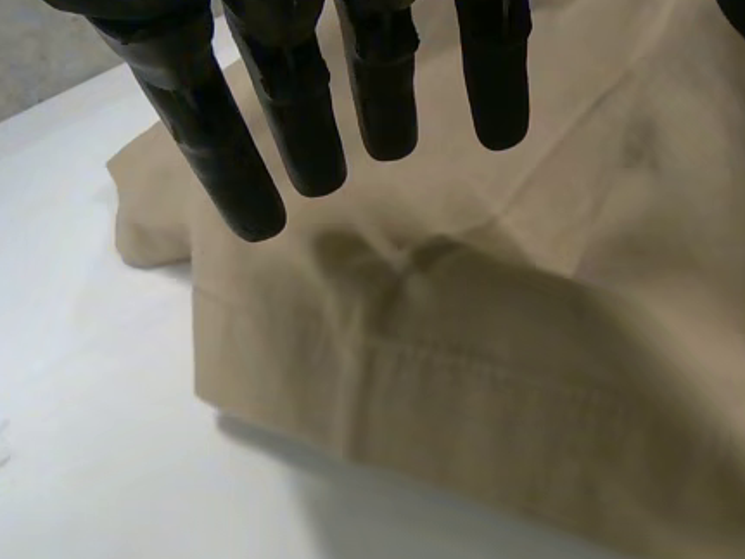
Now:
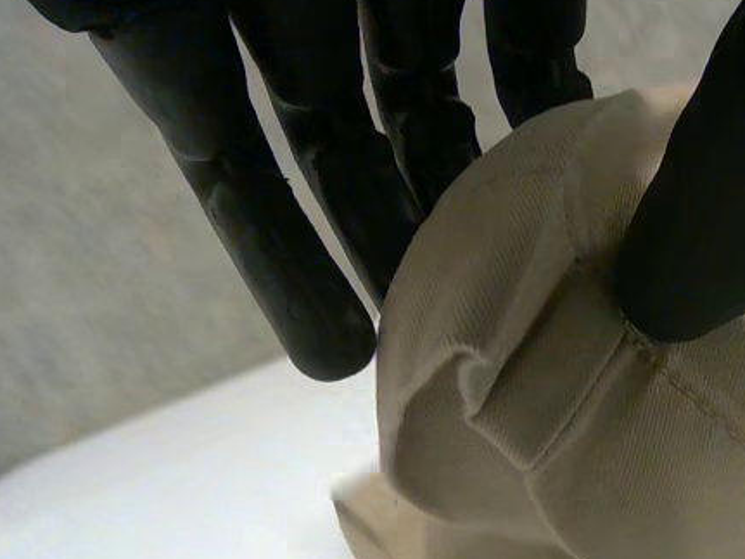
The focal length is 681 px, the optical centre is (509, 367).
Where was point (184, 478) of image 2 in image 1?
out of view
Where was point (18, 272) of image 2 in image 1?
out of view
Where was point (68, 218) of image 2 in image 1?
out of view
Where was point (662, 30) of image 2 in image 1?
out of view
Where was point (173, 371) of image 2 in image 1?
out of view
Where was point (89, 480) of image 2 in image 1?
out of view
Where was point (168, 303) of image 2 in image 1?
out of view
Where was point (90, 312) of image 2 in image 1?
out of view
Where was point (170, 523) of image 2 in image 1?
out of view
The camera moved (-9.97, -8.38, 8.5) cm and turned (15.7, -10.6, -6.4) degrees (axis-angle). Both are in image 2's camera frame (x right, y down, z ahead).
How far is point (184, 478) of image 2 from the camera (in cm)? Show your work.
Same point in image 1: out of view, so can't triangulate
Depth by eye ≈ 50.2 cm
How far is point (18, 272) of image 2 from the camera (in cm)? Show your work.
Same point in image 1: out of view, so can't triangulate
Depth by eye ≈ 60.7 cm
